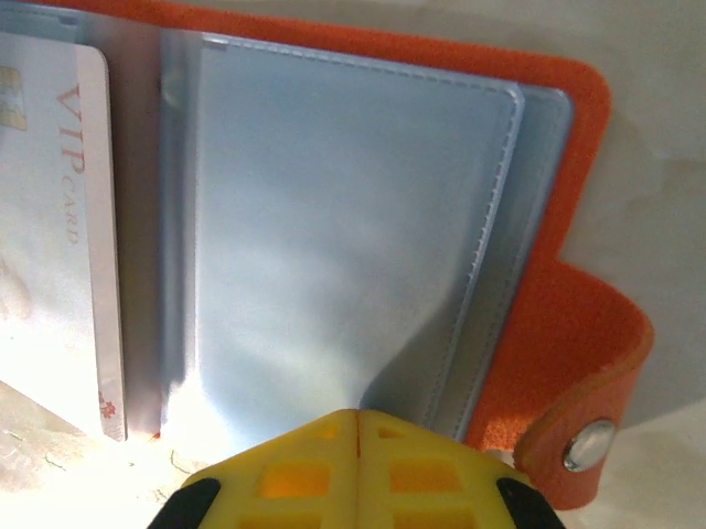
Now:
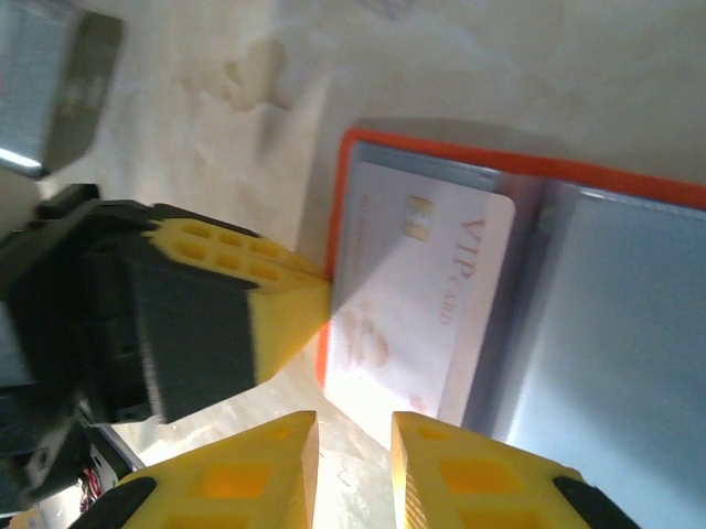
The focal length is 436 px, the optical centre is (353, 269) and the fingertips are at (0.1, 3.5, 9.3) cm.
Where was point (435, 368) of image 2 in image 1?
[79, 305]
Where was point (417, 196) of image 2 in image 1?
[1, 65]
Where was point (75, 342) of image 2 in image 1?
out of view
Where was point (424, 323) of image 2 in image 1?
[54, 247]
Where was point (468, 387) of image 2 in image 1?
[118, 321]
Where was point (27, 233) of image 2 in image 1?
out of view
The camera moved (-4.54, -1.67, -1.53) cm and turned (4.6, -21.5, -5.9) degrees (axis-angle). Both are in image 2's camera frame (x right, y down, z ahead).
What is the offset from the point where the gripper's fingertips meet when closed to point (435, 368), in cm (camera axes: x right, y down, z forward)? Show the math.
Same point in image 1: (79, 305)
Lens distortion: small
With the camera's turn undone = (79, 305) rotated by (-4.6, 21.5, 5.9) degrees = (266, 316)
Shift in x = 266 - 435 = -169 px
Pixels from centre = 266 - 353 = -87 px
Depth = (focal length * move right - pixels from centre * move ahead) / shift = (436 * (-4.54) - (-87) * (-1.53)) / (-169) = (-1979.44 - 133.11) / (-169) = -2112.55 / (-169) = 12.5 cm
Right of the camera = (x - centre x) * depth / focal length = (435 - 353) * 12.5 / 436 = 2.4 cm
Down from the camera = (y - centre y) * depth / focal length = (368 - 269) * 12.5 / 436 = 2.8 cm
From the fingertips = (right, down, depth) - fingertips = (2.4, 2.8, 12.5) - (0.1, 3.5, 9.3) = (2.3, -0.7, 3.2) cm
Would the fingertips close on that exact spot? no
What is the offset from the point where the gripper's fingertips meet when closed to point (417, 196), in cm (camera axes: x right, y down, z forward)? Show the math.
Same point in image 1: (1, 65)
Lens distortion: small
With the camera's turn undone = (1, 65) rotated by (-4.6, 21.5, 5.9) degrees = (238, 117)
Shift in x = 238 - 417 = -179 px
Pixels from centre = 238 - 353 = -115 px
Depth = (focal length * move right - pixels from centre * move ahead) / shift = (436 * (-4.54) - (-115) * (-1.53)) / (-179) = (-1979.44 - 175.95) / (-179) = -2155.39 / (-179) = 12.0 cm
Right of the camera = (x - centre x) * depth / focal length = (417 - 353) * 12.0 / 436 = 1.8 cm
Down from the camera = (y - centre y) * depth / focal length = (196 - 269) * 12.0 / 436 = -2.0 cm
From the fingertips = (right, down, depth) - fingertips = (1.8, -2.0, 12.0) - (0.1, 3.5, 9.3) = (1.7, -5.5, 2.7) cm
Would the fingertips close on that exact spot? no
